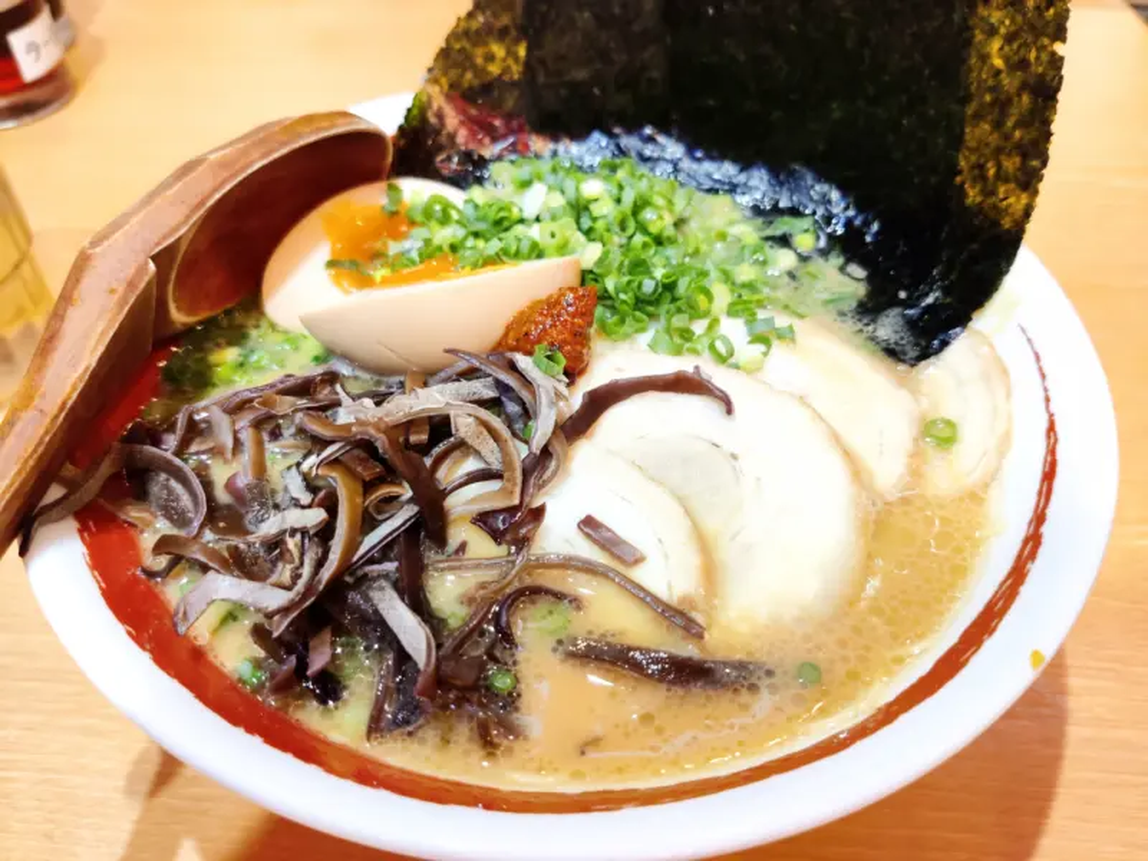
Which is closest to the camera between the sliced black mushroom at (666, 663) and the soft boiled egg half at (398, 296)? Answer: I'd say the sliced black mushroom.
Please estimate the real-world length of the soft boiled egg half at (398, 296), taking its longest visible dimension. No need to be exact. Answer: Maybe 6 centimeters.
To grasp the soft boiled egg half at (398, 296), what opening width is needed? No need to be exact. Answer: About 4 centimeters, judging by the image.
Distance of the chashu pork slice at (745, 485) from the lens? No need to be exact. Answer: Roughly 20 centimeters.
